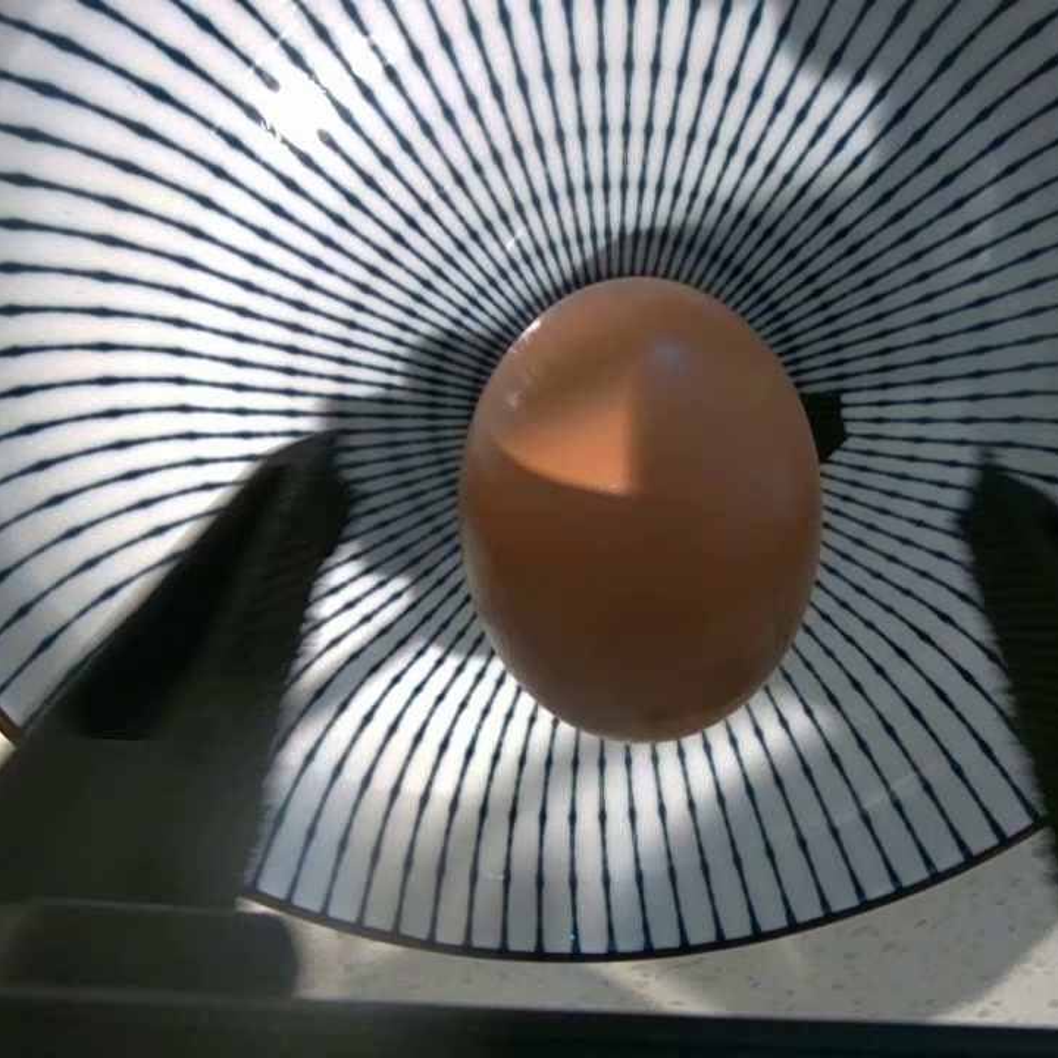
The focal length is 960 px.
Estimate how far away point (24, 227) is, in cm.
10.7
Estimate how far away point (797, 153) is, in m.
0.11
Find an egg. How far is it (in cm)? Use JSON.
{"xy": [639, 507], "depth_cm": 9.7}
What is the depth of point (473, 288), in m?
0.12
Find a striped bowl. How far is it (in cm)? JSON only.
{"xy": [60, 219], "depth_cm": 10.8}
